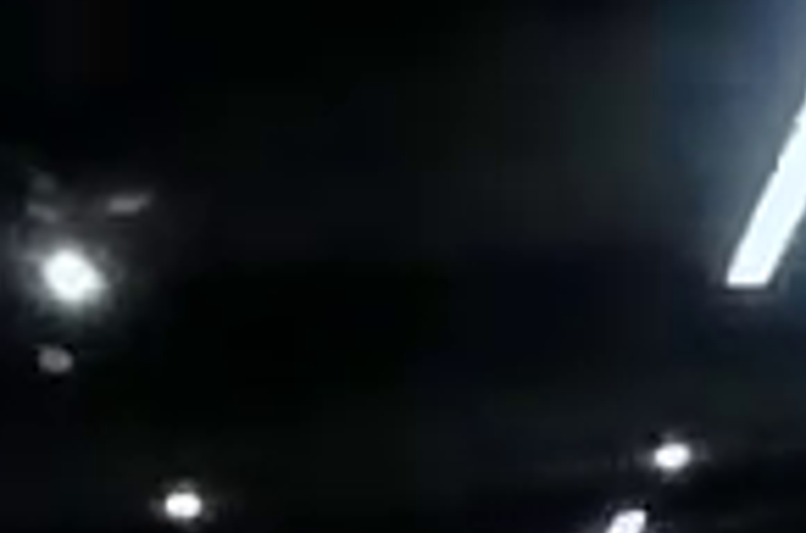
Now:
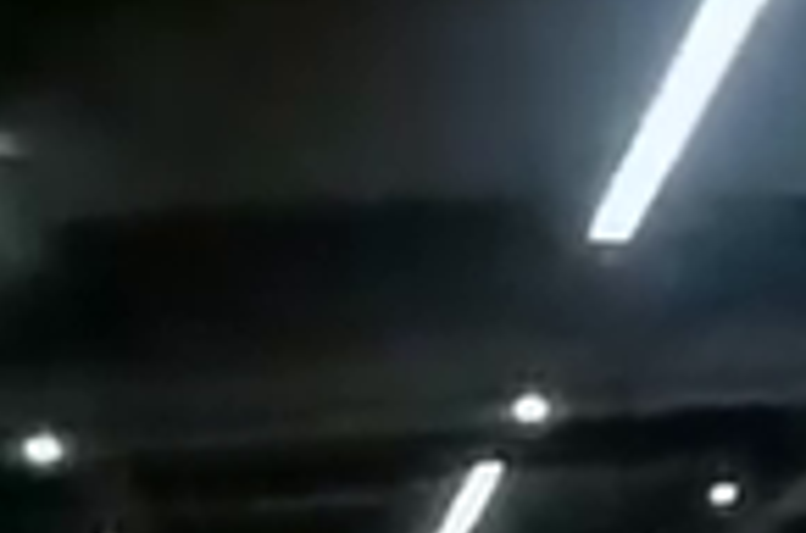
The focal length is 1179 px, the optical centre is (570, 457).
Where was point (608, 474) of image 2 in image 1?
[750, 520]
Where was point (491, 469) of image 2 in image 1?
[633, 518]
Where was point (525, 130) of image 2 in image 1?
[657, 176]
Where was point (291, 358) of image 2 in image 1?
[431, 410]
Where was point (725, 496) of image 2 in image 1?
out of view
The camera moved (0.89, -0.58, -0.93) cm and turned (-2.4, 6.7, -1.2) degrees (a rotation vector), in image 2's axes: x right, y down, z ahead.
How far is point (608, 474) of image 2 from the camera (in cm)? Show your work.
In image 1: (750, 520)
Lens distortion: small
Without the rotation = (750, 520) rotated by (2.4, -6.7, 1.2) degrees = (610, 472)
Shift in x = 610 - 608 = 2 px, too small to triangulate
Depth by eye ≈ 500.8 cm
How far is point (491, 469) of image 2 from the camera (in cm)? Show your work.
In image 1: (633, 518)
Lens distortion: small
Without the rotation = (633, 518) rotated by (2.4, -6.7, 1.2) degrees = (494, 468)
Shift in x = 494 - 491 = 3 px, too small to triangulate
Depth by eye ≈ 479.6 cm
